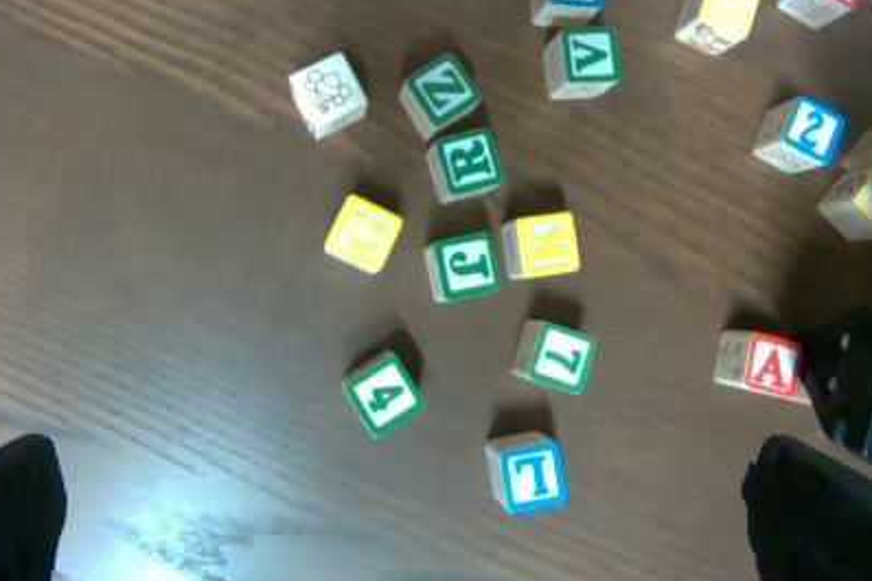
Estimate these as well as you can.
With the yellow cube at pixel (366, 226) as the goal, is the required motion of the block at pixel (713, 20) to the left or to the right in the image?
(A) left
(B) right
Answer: (A)
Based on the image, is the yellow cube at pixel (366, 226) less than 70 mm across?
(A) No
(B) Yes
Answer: (B)
